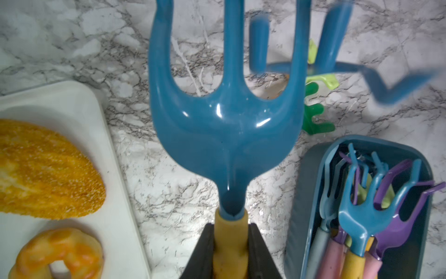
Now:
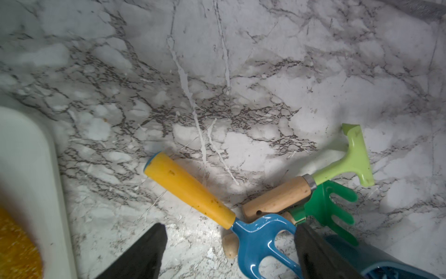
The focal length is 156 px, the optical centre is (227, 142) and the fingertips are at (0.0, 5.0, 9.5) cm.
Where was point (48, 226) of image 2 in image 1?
[104, 156]
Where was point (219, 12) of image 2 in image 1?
out of view
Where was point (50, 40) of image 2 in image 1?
[89, 38]
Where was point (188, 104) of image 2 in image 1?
[181, 61]
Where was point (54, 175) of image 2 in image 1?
[103, 121]
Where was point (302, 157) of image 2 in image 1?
[278, 84]
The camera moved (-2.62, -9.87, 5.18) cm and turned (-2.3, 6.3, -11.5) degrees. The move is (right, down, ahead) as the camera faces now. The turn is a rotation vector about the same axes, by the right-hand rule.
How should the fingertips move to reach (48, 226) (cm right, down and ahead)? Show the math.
In image 1: (104, 156)
Lens distortion: small
Corrected for the turn = (104, 156) rotated by (2.3, -6.3, 11.5) degrees = (74, 122)
Disparity in y = 122 - 226 = -104 px
Pixels from centre = 122 - 142 = -20 px
Depth = (focal length * move down - pixels from centre * move ahead) / disparity = (156 * (-9.87) - (-20) * 5.18) / (-104) = (-1539.72 - (-103.6)) / (-104) = -1436.12 / (-104) = 13.8 cm
Right of the camera ~ -15.9 cm
Down from the camera ~ 6.9 cm
From the fingertips = (right, down, depth) - fingertips = (-15.9, 6.9, 13.8) - (0.0, 5.0, 9.5) = (-15.9, 1.9, 4.3) cm
If I closed now, would that point be between the fingertips? no
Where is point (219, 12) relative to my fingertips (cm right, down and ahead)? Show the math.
In image 1: out of view, so can't triangulate
Depth by eye ~ 16.7 cm
Right of the camera ~ -0.8 cm
Down from the camera ~ -13.0 cm
From the fingertips = (right, down, depth) - fingertips = (-0.8, -13.0, 16.7) - (0.0, 5.0, 9.5) = (-0.8, -18.0, 7.2) cm
If I closed now, would that point be between the fingertips? no
